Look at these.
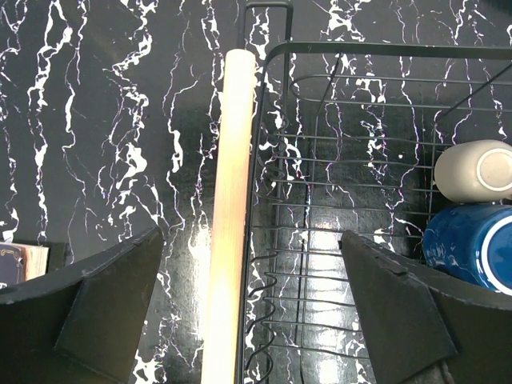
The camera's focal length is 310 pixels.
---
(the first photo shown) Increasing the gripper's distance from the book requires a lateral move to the right.
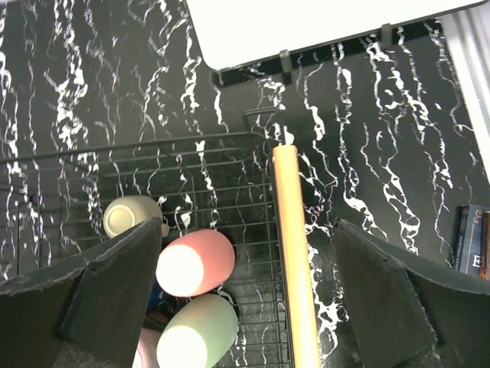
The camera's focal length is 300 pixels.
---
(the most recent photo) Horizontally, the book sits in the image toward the right.
